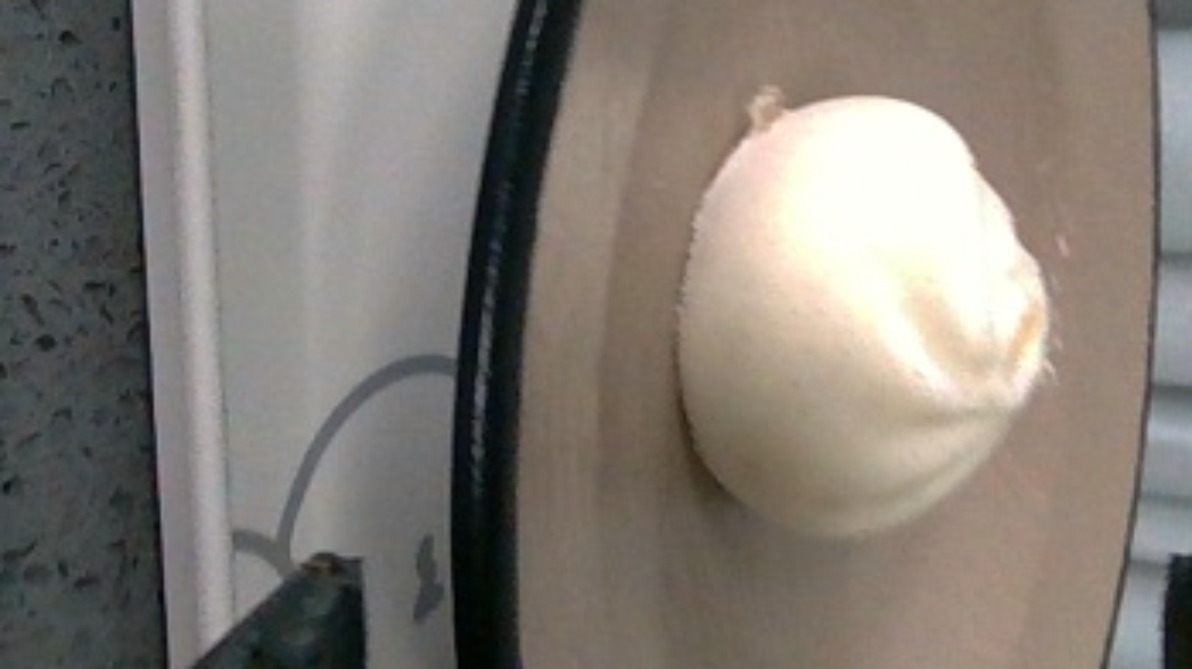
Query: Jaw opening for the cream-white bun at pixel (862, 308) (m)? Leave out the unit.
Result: 0.047
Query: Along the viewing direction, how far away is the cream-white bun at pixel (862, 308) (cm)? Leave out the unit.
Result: 16.1
